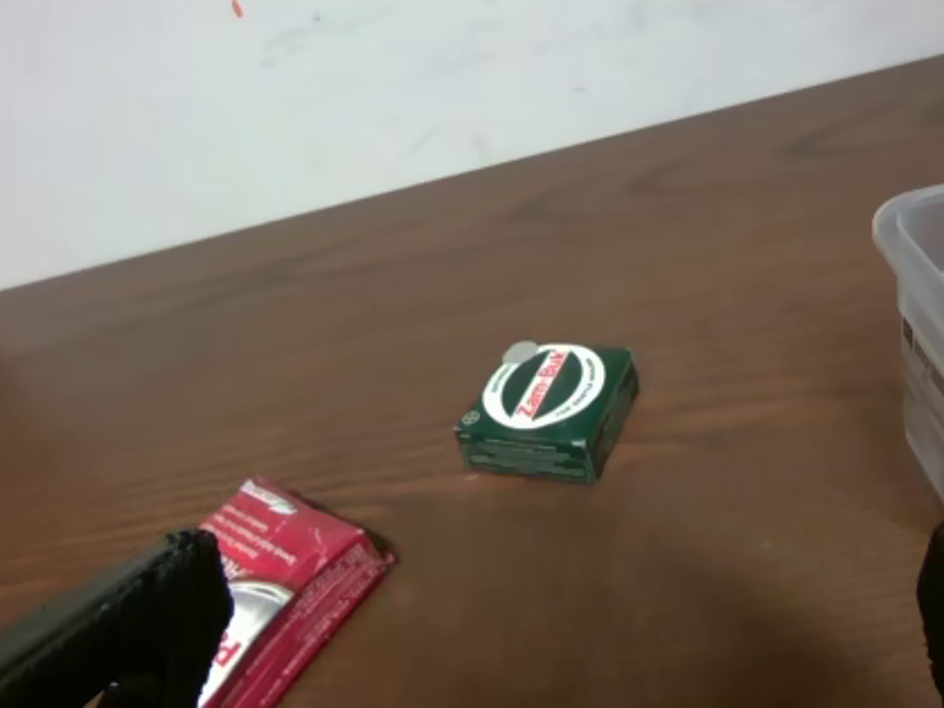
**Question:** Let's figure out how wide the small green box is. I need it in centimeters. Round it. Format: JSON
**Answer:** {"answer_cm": 7}

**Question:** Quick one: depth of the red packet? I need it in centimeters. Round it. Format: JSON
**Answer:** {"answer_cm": 27}

